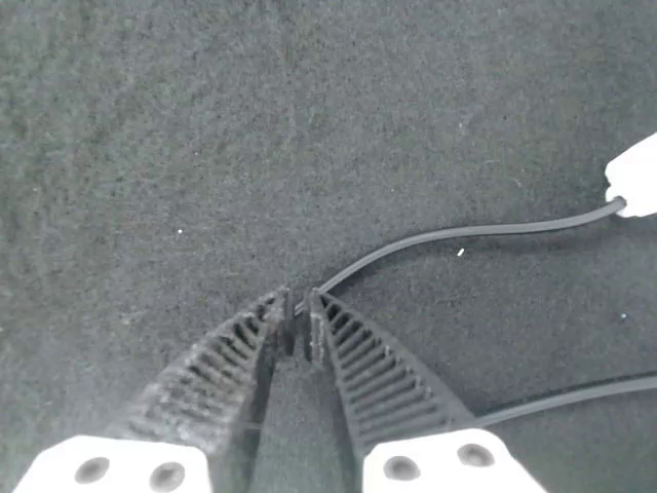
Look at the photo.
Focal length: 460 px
The white plug at pixel (639, 185) and the point at (477, 358) are 3.0 inches apart.
The point at (28, 411) and the point at (617, 64) are 9.2 inches apart.
The point at (401, 145) and the point at (178, 373) are 4.1 inches apart.
The point at (175, 321) and the point at (310, 263) are 1.9 inches apart.
Seen from the camera, the point at (310, 263) lies at a depth of 6.2 inches.
Between the white plug at pixel (639, 185) and the point at (178, 373), the object deeper in the scene is the white plug at pixel (639, 185).
